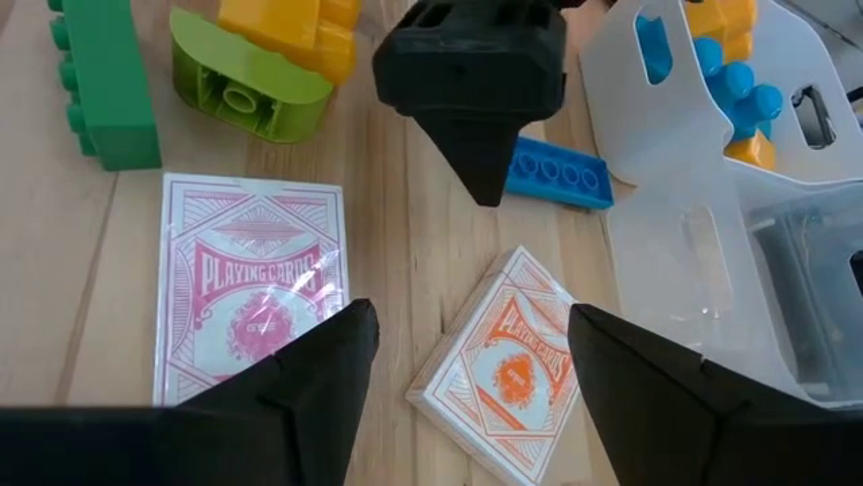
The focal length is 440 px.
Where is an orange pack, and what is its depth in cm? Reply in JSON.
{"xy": [506, 365], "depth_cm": 19.5}
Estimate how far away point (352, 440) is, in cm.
8.9
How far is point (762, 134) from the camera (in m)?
0.344
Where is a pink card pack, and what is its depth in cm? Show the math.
Location: (250, 289)
Endpoints: (158, 288), (348, 297)
Apparent size = √((348 − 158)² + (297 − 288)²) = 190 px
Physical size ≈ 6.4 cm
Distance from the camera = focal length × physical size ÷ apparent size = 440 × 6.4 ÷ 190 = 14.8 cm
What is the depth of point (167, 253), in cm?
14.8
